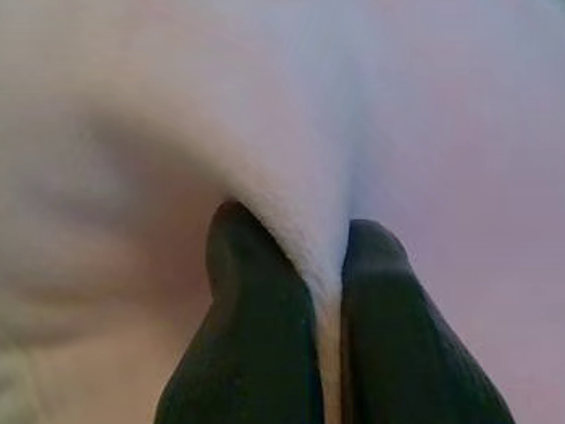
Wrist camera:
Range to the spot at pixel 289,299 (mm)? 73mm
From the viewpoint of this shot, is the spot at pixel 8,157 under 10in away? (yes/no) yes
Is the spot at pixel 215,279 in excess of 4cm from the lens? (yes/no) yes
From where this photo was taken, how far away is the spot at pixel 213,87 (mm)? 99mm
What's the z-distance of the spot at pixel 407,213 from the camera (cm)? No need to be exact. 12cm
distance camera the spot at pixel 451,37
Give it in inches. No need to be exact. 6in
